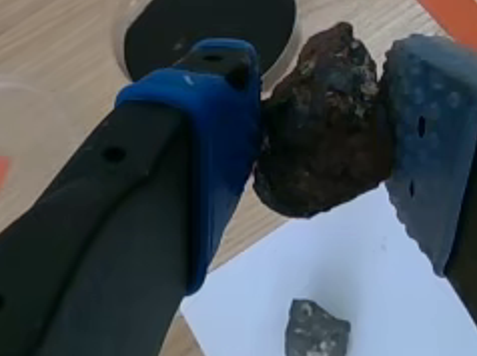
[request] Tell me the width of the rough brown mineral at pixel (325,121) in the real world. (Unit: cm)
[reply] Around 2.3 cm
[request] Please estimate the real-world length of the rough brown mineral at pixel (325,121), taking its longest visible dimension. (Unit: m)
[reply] Around 0.033 m
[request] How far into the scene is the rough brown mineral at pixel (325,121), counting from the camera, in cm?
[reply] Around 13.9 cm
